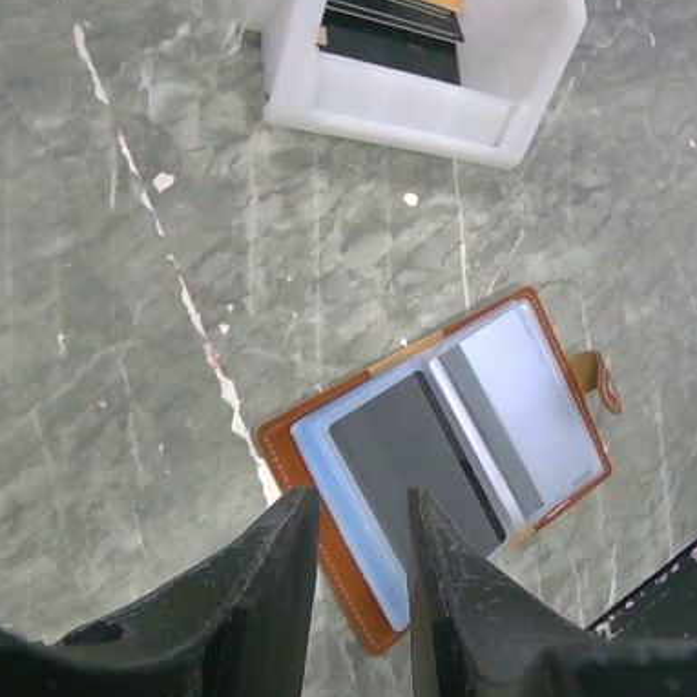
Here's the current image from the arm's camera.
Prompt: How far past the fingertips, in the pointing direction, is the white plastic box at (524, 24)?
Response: 24.1 centimetres more.

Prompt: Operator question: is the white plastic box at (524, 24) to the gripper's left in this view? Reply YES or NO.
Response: NO.

